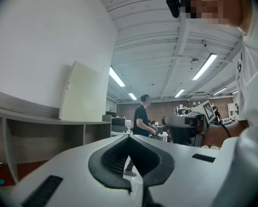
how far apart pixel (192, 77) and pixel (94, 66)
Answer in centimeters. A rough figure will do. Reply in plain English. They're about 381 cm apart.
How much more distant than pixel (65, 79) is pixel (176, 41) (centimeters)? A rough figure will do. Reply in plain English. Pixel (176, 41) sits 81 cm further back.
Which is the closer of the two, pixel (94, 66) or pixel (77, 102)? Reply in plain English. It looks like pixel (77, 102) is nearer.
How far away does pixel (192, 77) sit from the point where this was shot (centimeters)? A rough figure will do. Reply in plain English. Looks like 250 cm.
